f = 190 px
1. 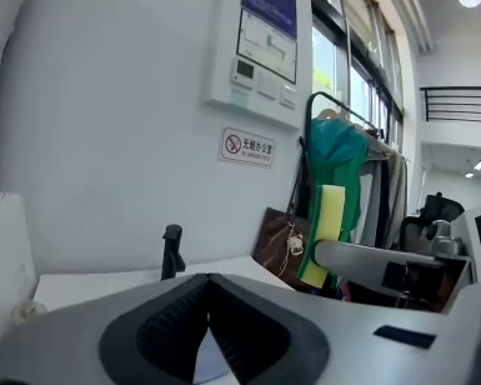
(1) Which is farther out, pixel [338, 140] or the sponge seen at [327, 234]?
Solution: Pixel [338, 140].
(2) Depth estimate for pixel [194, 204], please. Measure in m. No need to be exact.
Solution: Around 0.59 metres.
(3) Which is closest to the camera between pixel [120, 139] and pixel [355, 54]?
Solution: Pixel [120, 139].
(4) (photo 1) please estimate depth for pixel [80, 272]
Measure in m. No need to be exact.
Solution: Around 0.40 metres.
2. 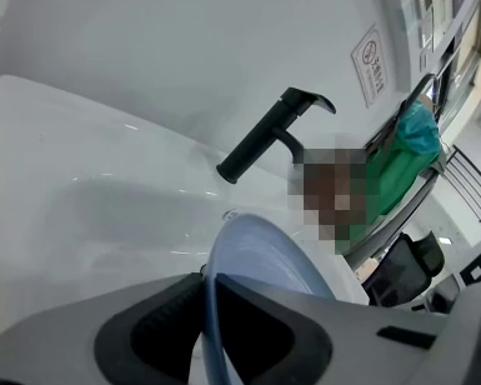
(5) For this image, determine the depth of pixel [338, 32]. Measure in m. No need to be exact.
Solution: Around 0.31 metres.
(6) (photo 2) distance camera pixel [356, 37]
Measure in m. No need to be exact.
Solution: Around 0.33 metres.
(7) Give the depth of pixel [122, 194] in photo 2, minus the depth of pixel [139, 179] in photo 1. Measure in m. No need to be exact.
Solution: -0.29 metres.
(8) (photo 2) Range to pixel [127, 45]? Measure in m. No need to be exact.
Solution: Around 0.17 metres.
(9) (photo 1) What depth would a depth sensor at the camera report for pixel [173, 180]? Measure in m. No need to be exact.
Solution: Around 0.53 metres.
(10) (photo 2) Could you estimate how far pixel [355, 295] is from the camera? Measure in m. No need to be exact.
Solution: Around 0.42 metres.
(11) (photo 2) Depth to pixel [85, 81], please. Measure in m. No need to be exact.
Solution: Around 0.18 metres.
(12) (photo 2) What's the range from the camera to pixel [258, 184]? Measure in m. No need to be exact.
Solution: Around 0.41 metres.
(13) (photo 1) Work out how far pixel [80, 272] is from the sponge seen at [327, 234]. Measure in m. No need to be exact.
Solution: Around 0.61 metres.
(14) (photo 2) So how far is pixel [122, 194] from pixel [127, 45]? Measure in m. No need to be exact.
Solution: Around 0.20 metres.
